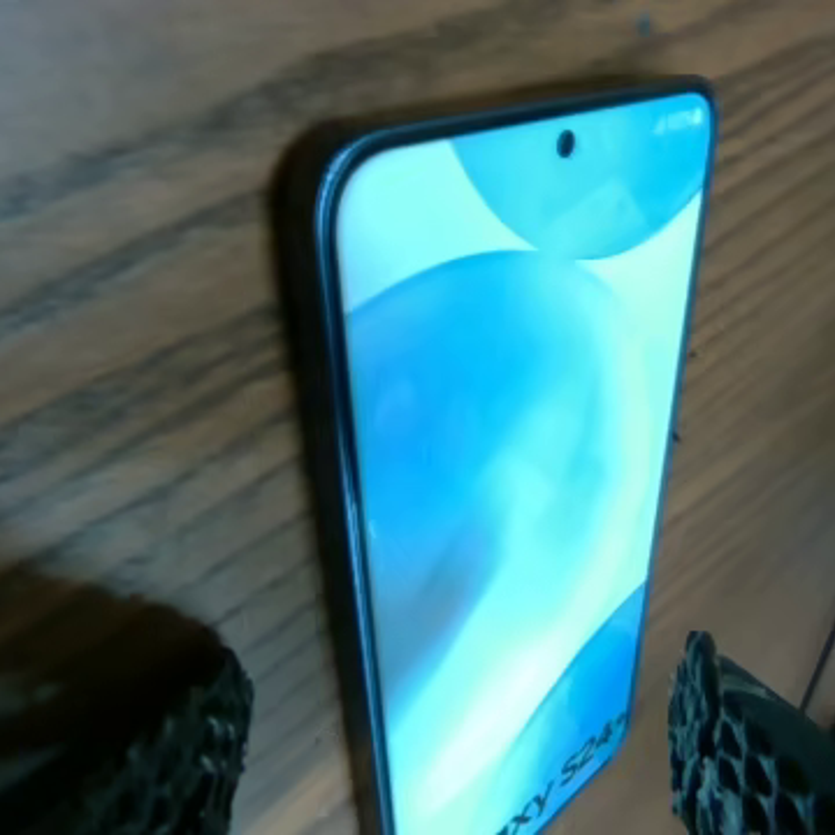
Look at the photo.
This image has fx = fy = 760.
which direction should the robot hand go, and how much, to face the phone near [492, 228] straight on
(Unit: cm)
Right by 0.4 cm, up by 5.3 cm
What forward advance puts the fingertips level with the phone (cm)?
2.1 cm
